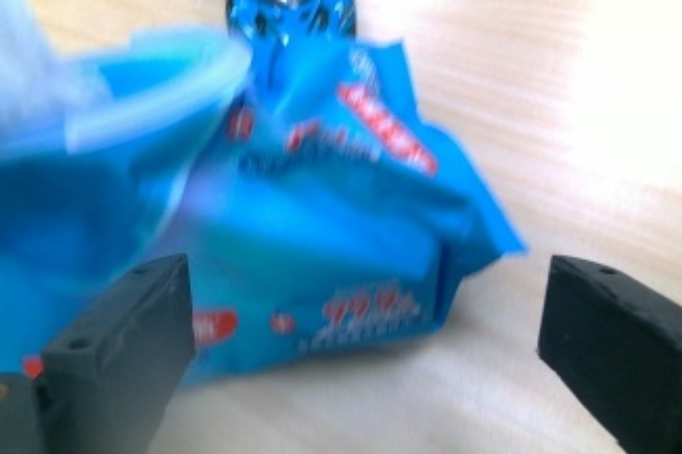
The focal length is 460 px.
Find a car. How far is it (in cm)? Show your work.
Location: (275, 24)
Opposite edges: (229, 23), (354, 23)
Apparent span = 354 - 229 = 125 px
Physical span ≈ 6.2 cm
Depth = focal length · physical span / apparent span = 460 · 6.2 / 125 = 22.8 cm
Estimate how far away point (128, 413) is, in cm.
6.8
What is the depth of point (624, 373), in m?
0.07
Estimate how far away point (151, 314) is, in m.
0.07
